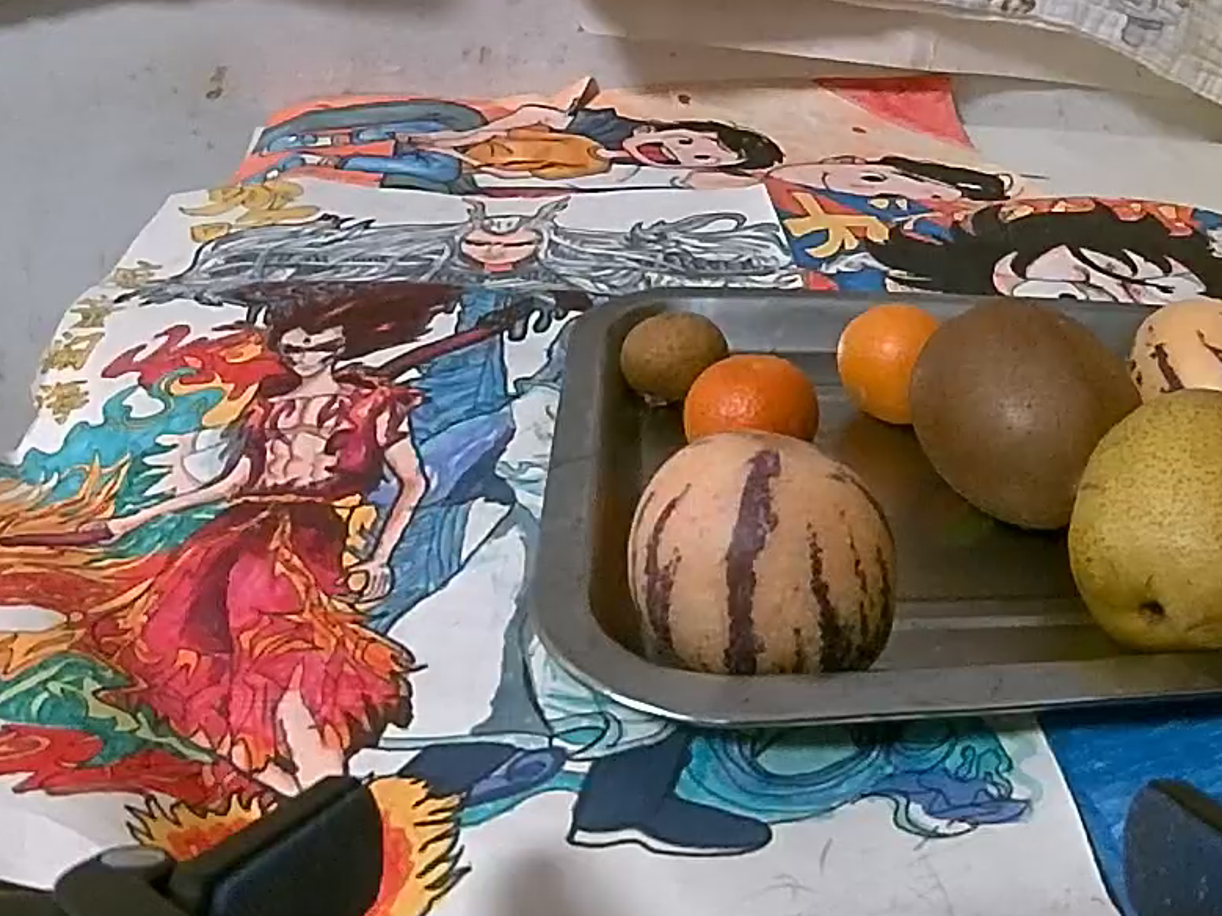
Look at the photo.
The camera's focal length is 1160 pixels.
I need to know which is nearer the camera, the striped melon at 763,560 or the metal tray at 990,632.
Between the striped melon at 763,560 and the metal tray at 990,632, the one closer to the camera is the striped melon.
